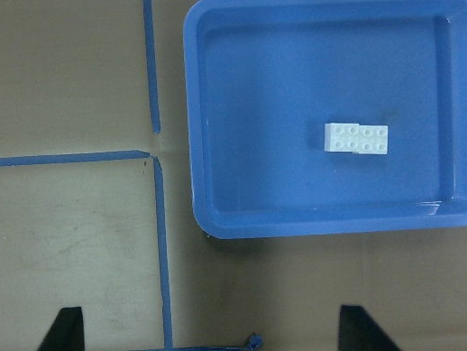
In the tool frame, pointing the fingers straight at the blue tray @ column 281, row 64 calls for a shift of 10 centimeters right and 13 centimeters up.
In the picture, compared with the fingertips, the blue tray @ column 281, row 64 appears higher.
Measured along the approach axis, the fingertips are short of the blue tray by 35 centimeters.
